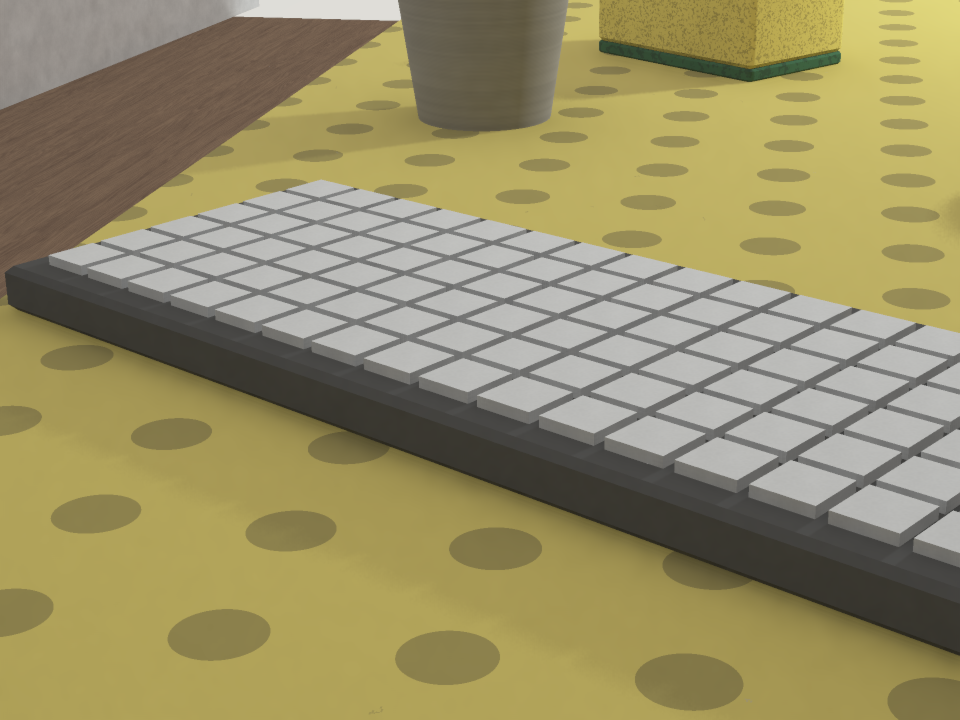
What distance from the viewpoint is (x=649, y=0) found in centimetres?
84.7

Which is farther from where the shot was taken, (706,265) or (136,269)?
(706,265)

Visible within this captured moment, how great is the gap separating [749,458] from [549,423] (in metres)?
0.048

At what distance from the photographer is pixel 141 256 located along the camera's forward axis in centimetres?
51.6

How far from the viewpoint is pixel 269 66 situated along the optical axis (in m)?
4.797

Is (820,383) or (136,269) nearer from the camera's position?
(820,383)

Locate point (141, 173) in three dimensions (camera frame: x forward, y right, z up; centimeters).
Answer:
(373.2, -72.9, 40.1)

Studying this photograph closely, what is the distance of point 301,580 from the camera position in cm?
35.9

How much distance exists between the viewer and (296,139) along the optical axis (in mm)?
717

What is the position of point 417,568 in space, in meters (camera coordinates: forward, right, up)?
(0.364, -0.013, -0.044)

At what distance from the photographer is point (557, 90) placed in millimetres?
800

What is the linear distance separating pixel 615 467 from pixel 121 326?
17.1 centimetres

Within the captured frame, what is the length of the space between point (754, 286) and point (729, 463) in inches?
4.72

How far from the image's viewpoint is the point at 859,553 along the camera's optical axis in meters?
0.338

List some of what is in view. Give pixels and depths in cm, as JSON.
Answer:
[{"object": "sponge", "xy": [725, 35], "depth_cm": 81.5}]

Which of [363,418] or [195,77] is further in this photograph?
[195,77]

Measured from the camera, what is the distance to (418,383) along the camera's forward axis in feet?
1.390

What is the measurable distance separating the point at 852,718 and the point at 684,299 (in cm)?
18.1
